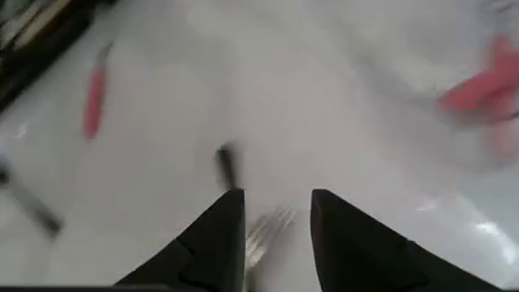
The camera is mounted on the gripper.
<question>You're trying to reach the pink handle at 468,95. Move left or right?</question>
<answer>right</answer>
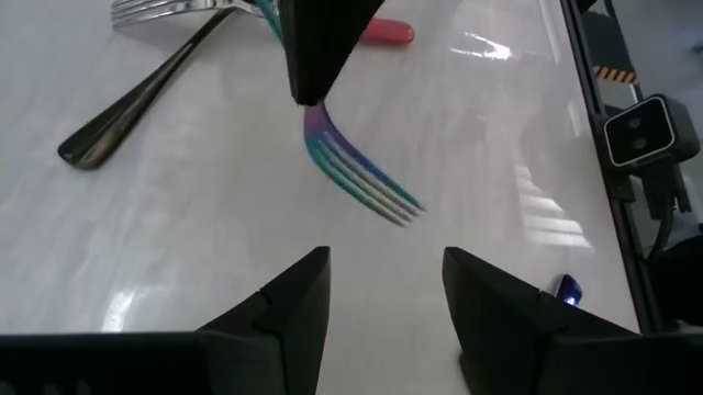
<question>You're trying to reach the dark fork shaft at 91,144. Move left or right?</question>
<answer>left</answer>
